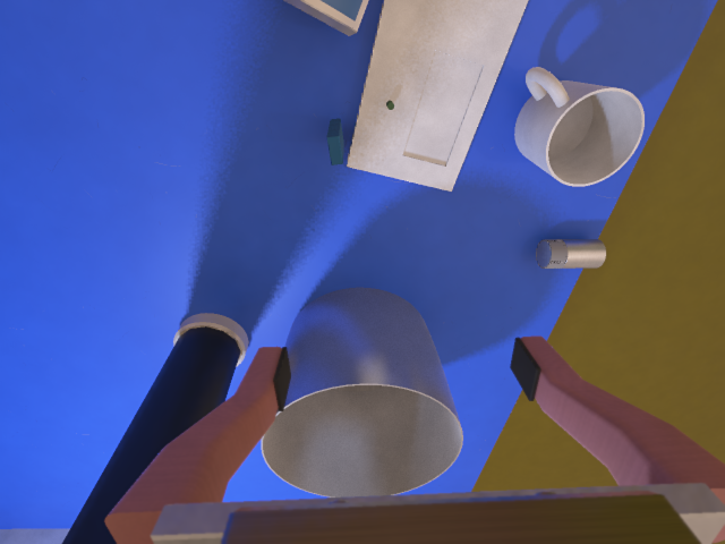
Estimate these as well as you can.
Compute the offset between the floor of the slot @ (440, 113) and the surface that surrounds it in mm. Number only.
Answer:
4
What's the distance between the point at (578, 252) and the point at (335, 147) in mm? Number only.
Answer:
288
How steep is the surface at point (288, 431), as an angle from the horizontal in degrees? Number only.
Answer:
89
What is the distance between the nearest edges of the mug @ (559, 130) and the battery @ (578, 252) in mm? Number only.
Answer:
84
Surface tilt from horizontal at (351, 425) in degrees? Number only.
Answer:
87
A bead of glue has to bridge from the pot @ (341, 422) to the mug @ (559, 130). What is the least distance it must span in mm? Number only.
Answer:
202
